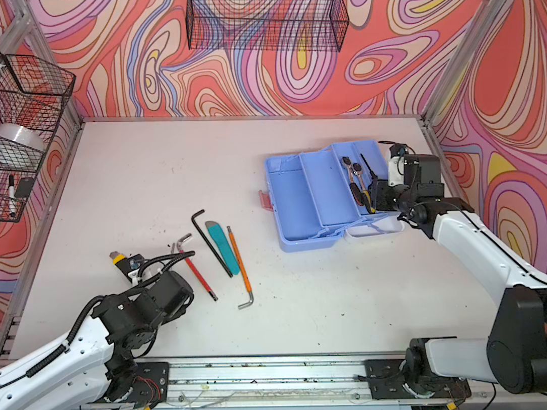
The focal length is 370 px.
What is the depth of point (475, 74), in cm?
105.4
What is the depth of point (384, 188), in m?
0.81
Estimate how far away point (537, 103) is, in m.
0.83
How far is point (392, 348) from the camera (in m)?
0.80
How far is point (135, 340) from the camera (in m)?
0.57
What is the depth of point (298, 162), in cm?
101.5
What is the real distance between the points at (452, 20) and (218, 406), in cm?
111.5
